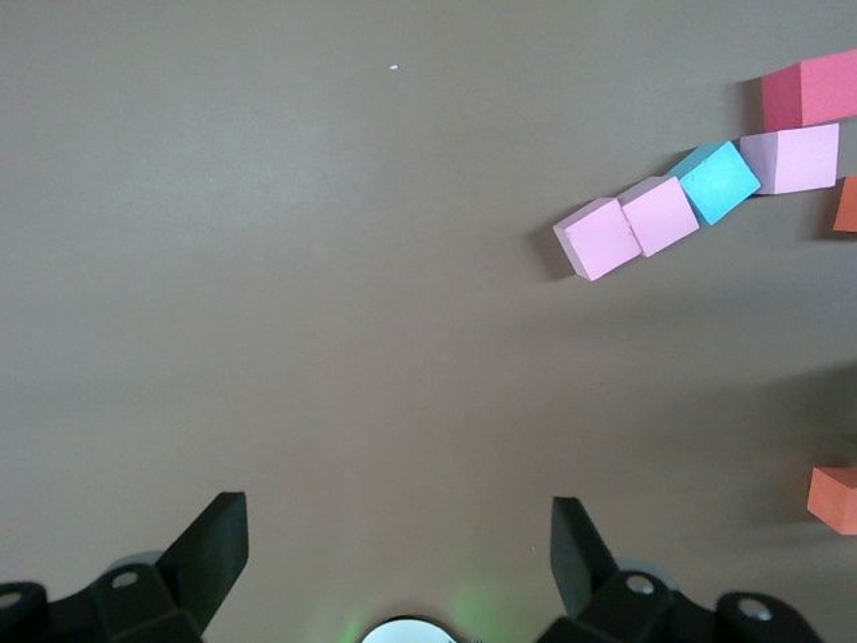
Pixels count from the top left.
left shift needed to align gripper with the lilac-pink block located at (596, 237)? nope
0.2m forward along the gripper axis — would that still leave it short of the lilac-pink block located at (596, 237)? yep
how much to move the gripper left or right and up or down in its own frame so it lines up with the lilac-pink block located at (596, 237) right 0.177m, up 0.121m
